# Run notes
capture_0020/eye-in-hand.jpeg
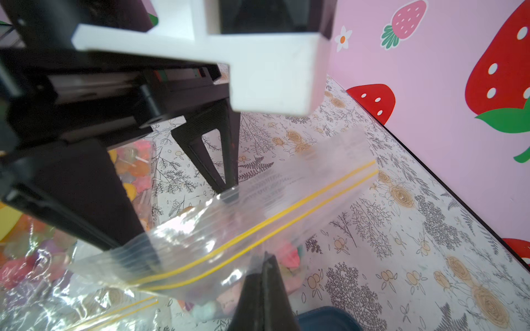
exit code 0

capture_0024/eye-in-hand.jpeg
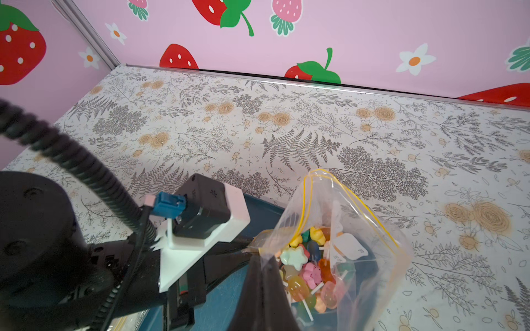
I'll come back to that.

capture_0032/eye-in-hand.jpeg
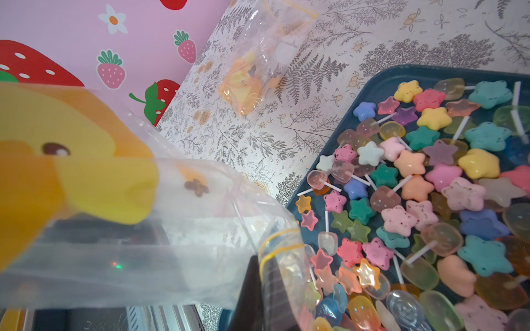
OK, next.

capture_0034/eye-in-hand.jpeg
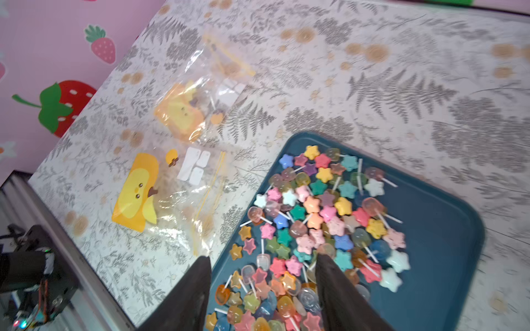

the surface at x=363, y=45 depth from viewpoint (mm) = 357
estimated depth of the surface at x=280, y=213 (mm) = 280
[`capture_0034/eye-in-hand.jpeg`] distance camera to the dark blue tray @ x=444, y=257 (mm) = 228
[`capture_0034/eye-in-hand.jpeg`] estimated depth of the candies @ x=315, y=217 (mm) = 267
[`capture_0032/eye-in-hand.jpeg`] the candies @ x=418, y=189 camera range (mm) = 161
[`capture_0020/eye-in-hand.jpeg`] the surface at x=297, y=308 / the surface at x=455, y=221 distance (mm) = 309
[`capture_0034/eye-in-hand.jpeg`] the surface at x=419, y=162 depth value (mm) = 272
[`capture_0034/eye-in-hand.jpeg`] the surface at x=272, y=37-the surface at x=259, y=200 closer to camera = surface at x=259, y=200
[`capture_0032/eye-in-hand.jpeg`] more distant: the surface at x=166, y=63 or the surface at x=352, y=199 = surface at x=166, y=63
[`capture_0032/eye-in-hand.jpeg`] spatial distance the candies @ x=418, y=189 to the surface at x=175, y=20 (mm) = 754
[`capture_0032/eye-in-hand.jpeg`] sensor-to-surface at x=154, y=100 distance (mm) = 649
